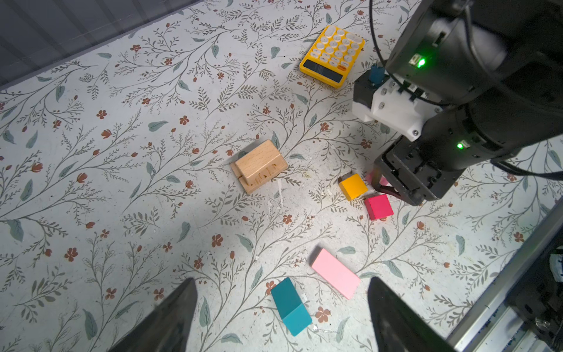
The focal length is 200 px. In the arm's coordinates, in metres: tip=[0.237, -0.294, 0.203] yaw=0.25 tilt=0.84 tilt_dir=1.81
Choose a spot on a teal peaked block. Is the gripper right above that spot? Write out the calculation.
Teal peaked block: at (294, 314)
Where the gripper would land: (278, 270)
Error right in the image ≈ 0.019 m
Error up in the image ≈ -0.044 m
Image right, in the arm's axes = (cos(yaw), sin(yaw)) = (cos(0.25), sin(0.25)) = (0.969, 0.247)
Image up, in the arm's axes = (-sin(yaw), cos(yaw)) = (-0.247, 0.969)
Move = error right × image right + error up × image up = 0.019 × (0.969, 0.247) + (-0.044) × (-0.247, 0.969) = (0.029, -0.038) m
New position = tip + move = (0.237, -0.294) + (0.029, -0.038) = (0.266, -0.332) m
Length of the move = √(0.029² + (-0.038)²) = 0.048 m
Lined up (within 0.02 m)? 0.048 ≥ 0.02, so no
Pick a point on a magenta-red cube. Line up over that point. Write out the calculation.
Magenta-red cube: at (378, 206)
Where the gripper would land: (278, 270)
Error right in the image ≈ 0.147 m
Error up in the image ≈ 0.080 m
Image right, in the arm's axes = (cos(yaw), sin(yaw)) = (cos(0.25), sin(0.25)) = (0.969, 0.247)
Image up, in the arm's axes = (-sin(yaw), cos(yaw)) = (-0.247, 0.969)
Move = error right × image right + error up × image up = 0.147 × (0.969, 0.247) + 0.080 × (-0.247, 0.969) = (0.123, 0.114) m
New position = tip + move = (0.237, -0.294) + (0.123, 0.114) = (0.360, -0.180) m
Length of the move = √(0.123² + 0.114²) = 0.168 m
Lined up already (within 0.02 m)? 0.168 ≥ 0.02, so no
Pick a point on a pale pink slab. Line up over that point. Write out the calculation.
Pale pink slab: at (331, 269)
Where the gripper would land: (278, 270)
Error right in the image ≈ 0.070 m
Error up in the image ≈ 0.001 m
Image right, in the arm's axes = (cos(yaw), sin(yaw)) = (cos(0.25), sin(0.25)) = (0.969, 0.247)
Image up, in the arm's axes = (-sin(yaw), cos(yaw)) = (-0.247, 0.969)
Move = error right × image right + error up × image up = 0.070 × (0.969, 0.247) + 0.001 × (-0.247, 0.969) = (0.068, 0.018) m
New position = tip + move = (0.237, -0.294) + (0.068, 0.018) = (0.305, -0.276) m
Length of the move = √(0.068² + 0.018²) = 0.070 m
Lined up already (within 0.02 m)? 0.070 ≥ 0.02, so no
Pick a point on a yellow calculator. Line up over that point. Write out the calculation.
Yellow calculator: at (329, 60)
Where the gripper would land: (278, 270)
Error right in the image ≈ 0.098 m
Error up in the image ≈ 0.339 m
Image right, in the arm's axes = (cos(yaw), sin(yaw)) = (cos(0.25), sin(0.25)) = (0.969, 0.247)
Image up, in the arm's axes = (-sin(yaw), cos(yaw)) = (-0.247, 0.969)
Move = error right × image right + error up × image up = 0.098 × (0.969, 0.247) + 0.339 × (-0.247, 0.969) = (0.011, 0.353) m
New position = tip + move = (0.237, -0.294) + (0.011, 0.353) = (0.248, 0.059) m
Length of the move = √(0.011² + 0.353²) = 0.353 m
Lined up already (within 0.02 m)? 0.353 ≥ 0.02, so no
